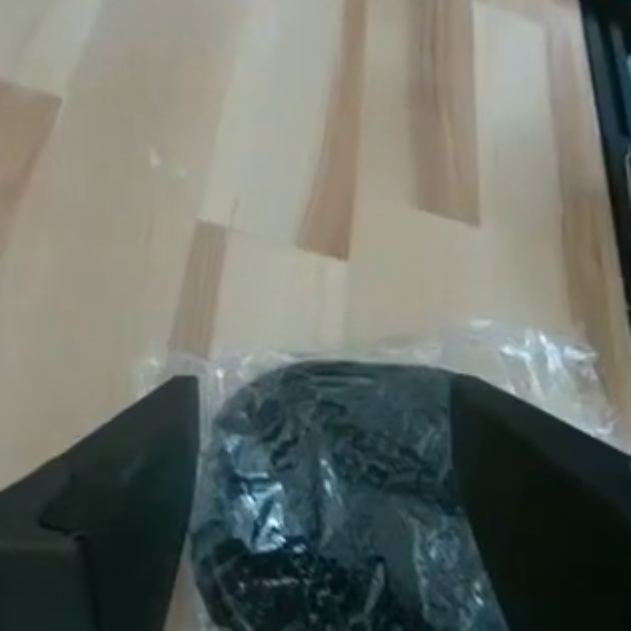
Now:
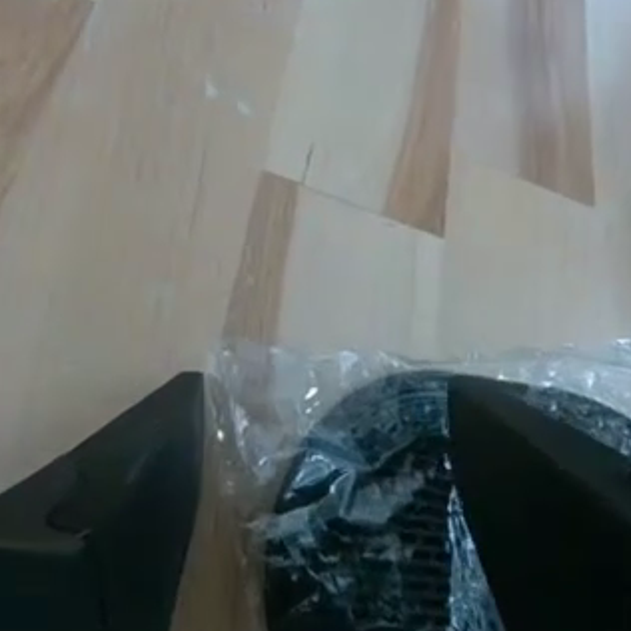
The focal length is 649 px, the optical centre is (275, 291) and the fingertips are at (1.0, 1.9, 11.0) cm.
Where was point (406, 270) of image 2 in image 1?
[316, 287]
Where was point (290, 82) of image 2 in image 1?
[219, 149]
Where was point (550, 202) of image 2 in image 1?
[440, 225]
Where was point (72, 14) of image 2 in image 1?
[45, 111]
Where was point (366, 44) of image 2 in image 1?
[282, 112]
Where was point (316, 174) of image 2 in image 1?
[241, 219]
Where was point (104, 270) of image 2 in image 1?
[82, 311]
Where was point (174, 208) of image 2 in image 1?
[131, 257]
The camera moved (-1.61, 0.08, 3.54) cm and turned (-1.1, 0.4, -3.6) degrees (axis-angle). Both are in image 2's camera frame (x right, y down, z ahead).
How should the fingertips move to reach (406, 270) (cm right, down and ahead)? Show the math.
Same point in image 1: (316, 287)
Lens distortion: small
Corrected for the turn = (316, 287) rotated by (1.1, -0.4, 3.6) degrees = (312, 277)
Shift in x = 312 - 406 = -94 px
Pixels from centre = 312 - 275 = 37 px
Depth = (focal length * move right - pixels from centre * move ahead) / shift = (649 * (-1.61) - 37 * 3.54) / (-94) = (-1044.89 - 130.98) / (-94) = -1175.87 / (-94) = 12.5 cm
Right of the camera = (x - centre x) * depth / focal length = (406 - 275) * 12.5 / 649 = 2.5 cm
Down from the camera = (y - centre y) * depth / focal length = (270 - 291) * 12.5 / 649 = -0.4 cm
From the fingertips = (right, down, depth) - fingertips = (2.5, -0.4, 12.5) - (1.0, 1.9, 11.0) = (1.5, -2.3, 1.5) cm
Between the fingers? no
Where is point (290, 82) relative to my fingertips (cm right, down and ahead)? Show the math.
Same point in image 1: (219, 149)
Lens distortion: small
Corrected for the turn = (219, 149) rotated by (1.1, -0.4, 3.6) degrees = (224, 132)
Shift in x = 224 - 290 = -66 px
Pixels from centre = 224 - 275 = -51 px
Depth = (focal length * move right - pixels from centre * move ahead) / shift = (649 * (-1.61) - (-51) * 3.54) / (-66) = (-1044.89 - (-180.54)) / (-66) = -864.35 / (-66) = 13.1 cm
Right of the camera = (x - centre x) * depth / focal length = (290 - 275) * 13.1 / 649 = 0.3 cm
Down from the camera = (y - centre y) * depth / focal length = (82 - 291) * 13.1 / 649 = -4.2 cm
From the fingertips = (right, down, depth) - fingertips = (0.3, -4.2, 13.1) - (1.0, 1.9, 11.0) = (-0.7, -6.1, 2.1) cm
Between the fingers? no
